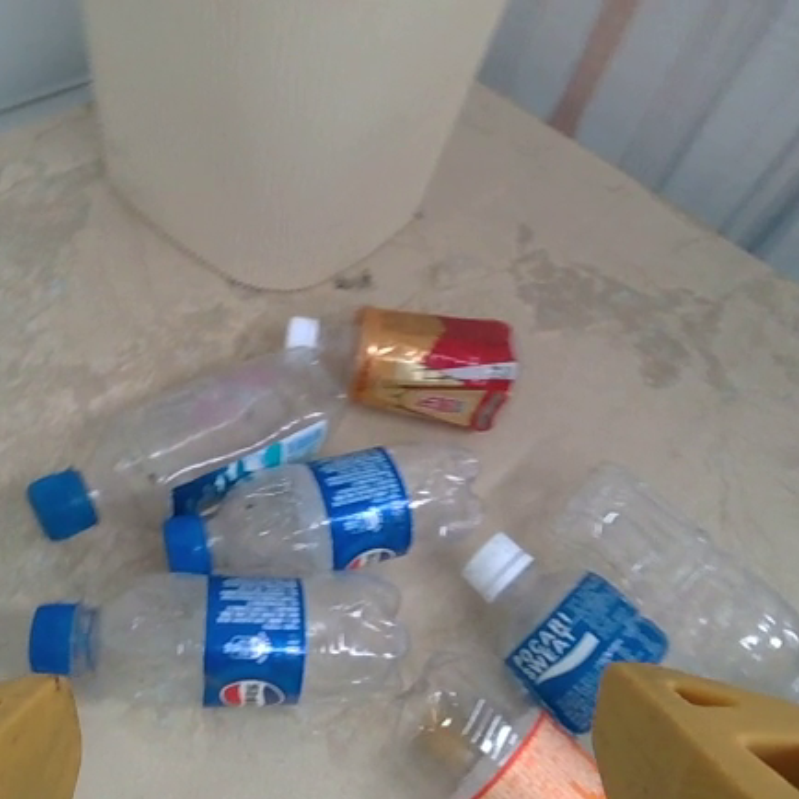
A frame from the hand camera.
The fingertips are 24 cm off the floor.
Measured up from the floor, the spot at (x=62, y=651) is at 3 cm.
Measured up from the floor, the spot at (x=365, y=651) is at 5 cm.
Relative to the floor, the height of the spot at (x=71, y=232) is 0 cm.
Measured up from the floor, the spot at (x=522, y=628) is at 4 cm.
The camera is 34 cm above the floor.
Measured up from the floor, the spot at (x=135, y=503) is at 4 cm.
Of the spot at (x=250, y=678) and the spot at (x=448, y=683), the spot at (x=250, y=678) is higher.
